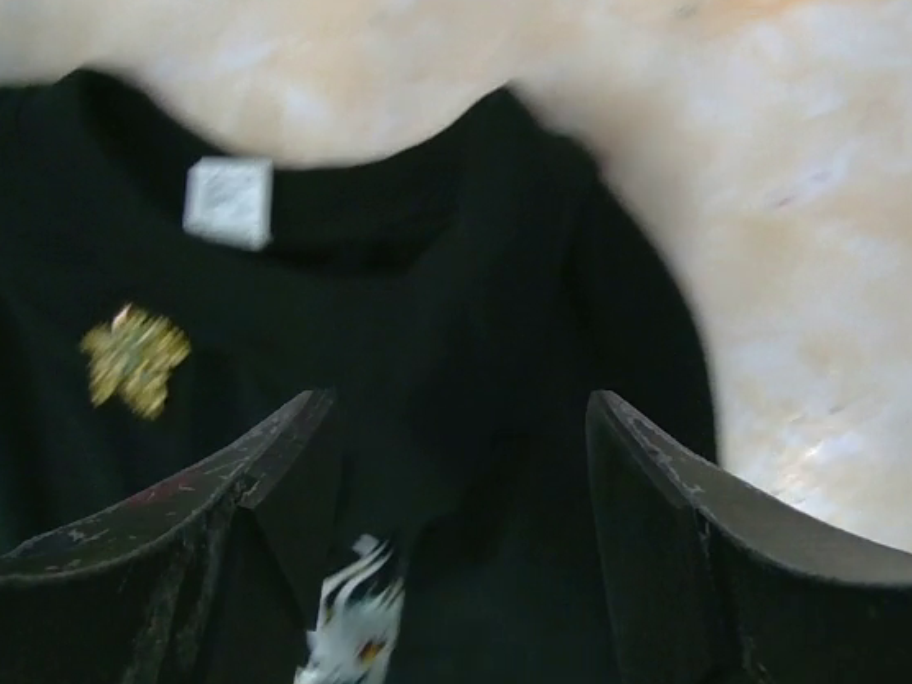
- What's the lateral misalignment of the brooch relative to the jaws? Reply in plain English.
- 126 mm left, roughly.
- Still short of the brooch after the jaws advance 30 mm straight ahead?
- Yes.
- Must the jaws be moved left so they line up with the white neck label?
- Yes.
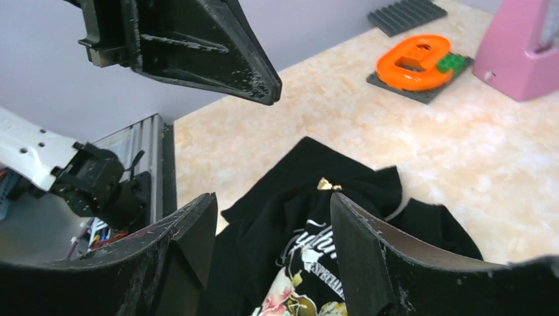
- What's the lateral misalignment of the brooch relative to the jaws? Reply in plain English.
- 68 mm right, roughly.
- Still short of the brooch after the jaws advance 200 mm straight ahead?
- No.
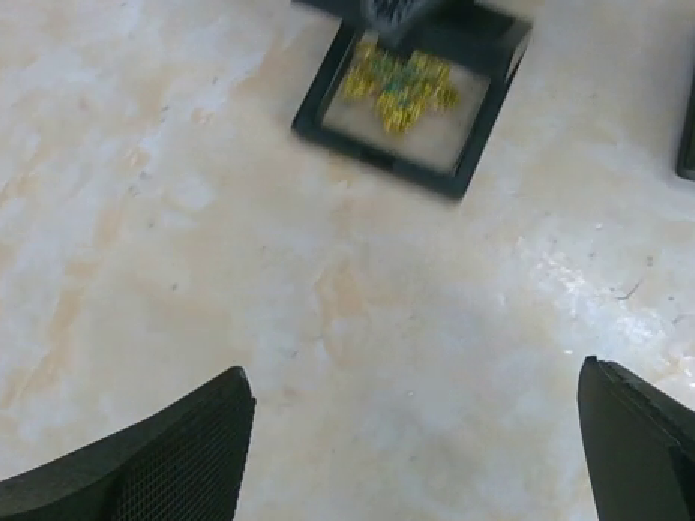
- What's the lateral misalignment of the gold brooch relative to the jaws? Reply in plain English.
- 9 mm left, roughly.
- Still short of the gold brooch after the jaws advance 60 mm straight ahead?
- Yes.
